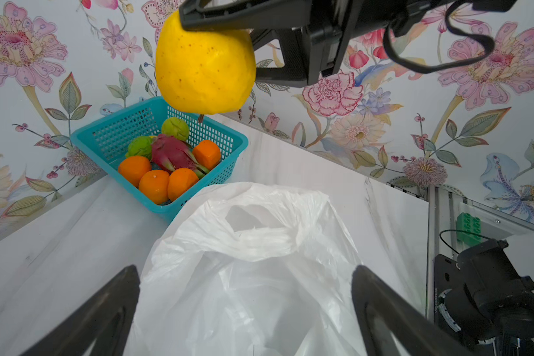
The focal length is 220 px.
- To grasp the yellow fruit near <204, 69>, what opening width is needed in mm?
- 71 millimeters
